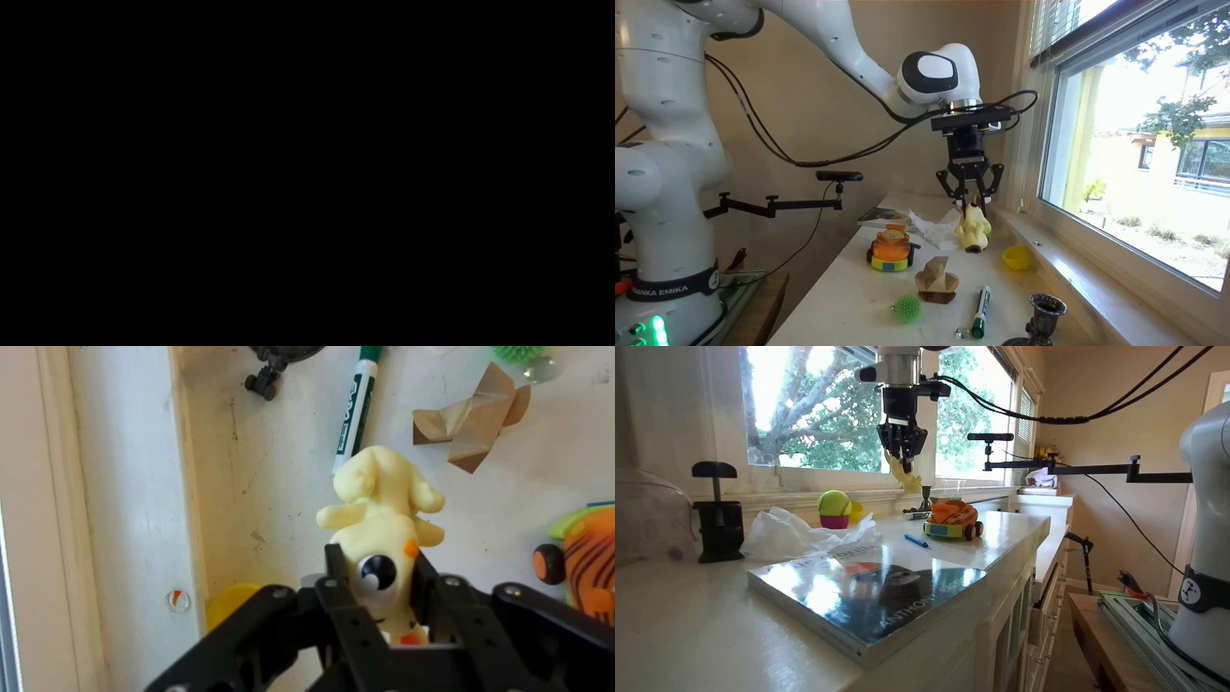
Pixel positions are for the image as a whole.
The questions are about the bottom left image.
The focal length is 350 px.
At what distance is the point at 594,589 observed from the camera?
0.219m

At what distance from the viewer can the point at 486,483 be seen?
0.904 ft

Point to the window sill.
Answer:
(133, 491)

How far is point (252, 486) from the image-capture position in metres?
0.316

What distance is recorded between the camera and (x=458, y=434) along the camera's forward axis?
224mm

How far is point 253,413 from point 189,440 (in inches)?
2.57

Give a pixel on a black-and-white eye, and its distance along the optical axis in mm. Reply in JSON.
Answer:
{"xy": [378, 572], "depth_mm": 145}

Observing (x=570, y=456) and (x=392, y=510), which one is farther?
(x=570, y=456)

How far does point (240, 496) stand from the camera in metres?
0.319

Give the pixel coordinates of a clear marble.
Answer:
(178,600)

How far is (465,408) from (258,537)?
19.3 centimetres

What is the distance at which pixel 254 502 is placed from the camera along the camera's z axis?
0.316 m

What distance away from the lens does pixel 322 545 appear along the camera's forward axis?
1.002 ft

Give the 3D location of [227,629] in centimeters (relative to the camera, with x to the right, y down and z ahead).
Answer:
(-2.3, 3.1, 10.2)

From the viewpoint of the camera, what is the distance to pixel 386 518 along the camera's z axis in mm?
156

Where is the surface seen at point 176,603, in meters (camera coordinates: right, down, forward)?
(-0.096, 0.059, 0.255)

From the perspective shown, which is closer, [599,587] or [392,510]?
[392,510]

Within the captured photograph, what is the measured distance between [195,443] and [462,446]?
9.01 inches
